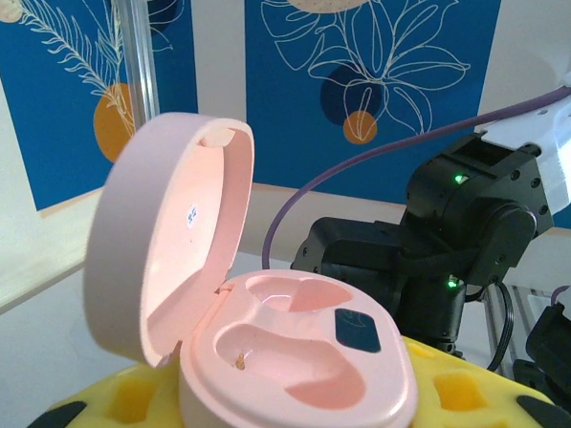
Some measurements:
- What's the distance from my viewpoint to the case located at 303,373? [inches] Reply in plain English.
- The depth of the case located at 303,373 is 2.5 inches.
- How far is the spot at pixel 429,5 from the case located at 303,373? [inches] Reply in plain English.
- Taking depth into account, the spot at pixel 429,5 and the case located at 303,373 are 25.9 inches apart.
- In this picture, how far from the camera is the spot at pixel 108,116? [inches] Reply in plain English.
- The distance between the camera and the spot at pixel 108,116 comes out to 29.6 inches.
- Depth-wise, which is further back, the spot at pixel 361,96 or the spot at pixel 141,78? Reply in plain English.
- Of the spot at pixel 361,96 and the spot at pixel 141,78, the one sitting further away is the spot at pixel 141,78.
